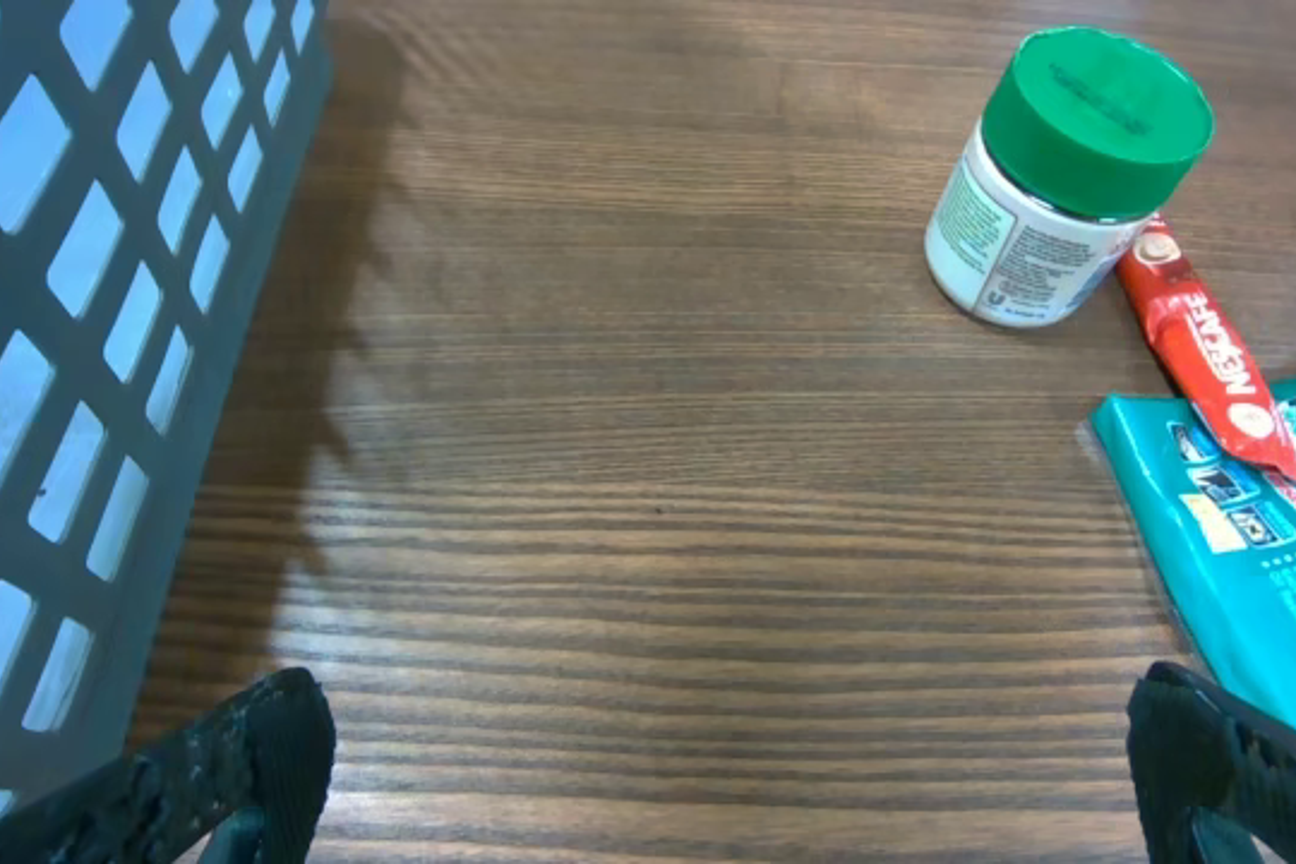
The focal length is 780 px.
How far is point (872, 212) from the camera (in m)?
0.320
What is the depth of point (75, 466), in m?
0.165
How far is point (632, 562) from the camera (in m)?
0.232
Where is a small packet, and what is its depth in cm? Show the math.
Pixel: (1194, 337)
Endpoints: (1178, 385), (1242, 343)
Size in pixels = √((1242 - 1178)² + (385 - 343)²) = 77 px
Physical size ≈ 2.9 cm
Depth = focal length × physical size / size in pixels = 780 × 2.9 / 77 = 29.4 cm
